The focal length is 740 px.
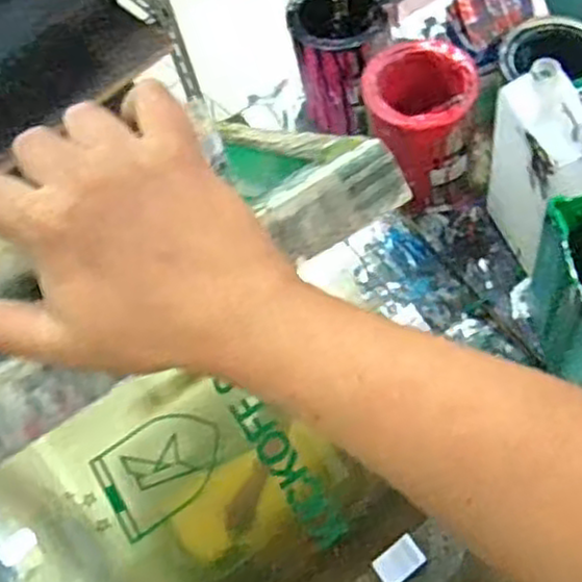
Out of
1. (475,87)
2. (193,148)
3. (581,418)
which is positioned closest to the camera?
(581,418)

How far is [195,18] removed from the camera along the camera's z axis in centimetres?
258.0

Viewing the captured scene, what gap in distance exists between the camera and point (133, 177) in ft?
1.07

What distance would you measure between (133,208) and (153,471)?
0.46m

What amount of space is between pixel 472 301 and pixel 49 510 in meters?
0.43

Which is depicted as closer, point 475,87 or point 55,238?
point 55,238

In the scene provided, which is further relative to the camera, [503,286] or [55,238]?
[503,286]

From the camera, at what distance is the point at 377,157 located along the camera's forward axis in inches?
14.89

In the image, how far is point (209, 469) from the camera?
0.73 meters

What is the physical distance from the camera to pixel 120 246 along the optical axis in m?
0.32

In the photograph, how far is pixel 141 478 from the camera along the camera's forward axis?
2.402ft

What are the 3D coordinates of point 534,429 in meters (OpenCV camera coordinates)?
(0.098, 0.056, 0.294)

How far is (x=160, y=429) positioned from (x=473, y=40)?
489mm

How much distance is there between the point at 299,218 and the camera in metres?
0.38

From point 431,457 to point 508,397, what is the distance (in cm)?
4.0

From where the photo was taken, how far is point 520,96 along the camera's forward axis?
57.9 centimetres

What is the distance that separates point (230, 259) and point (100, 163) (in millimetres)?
70

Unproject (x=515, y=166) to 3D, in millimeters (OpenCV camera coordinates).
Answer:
(201, -112, 640)

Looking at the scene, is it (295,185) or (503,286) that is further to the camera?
(503,286)

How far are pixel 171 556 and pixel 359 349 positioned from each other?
46.1 centimetres

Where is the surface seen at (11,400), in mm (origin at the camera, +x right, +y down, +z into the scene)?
(-121, 47, 360)

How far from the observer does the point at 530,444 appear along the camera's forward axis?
29.3 centimetres

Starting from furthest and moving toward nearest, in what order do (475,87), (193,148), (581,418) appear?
(475,87) → (193,148) → (581,418)
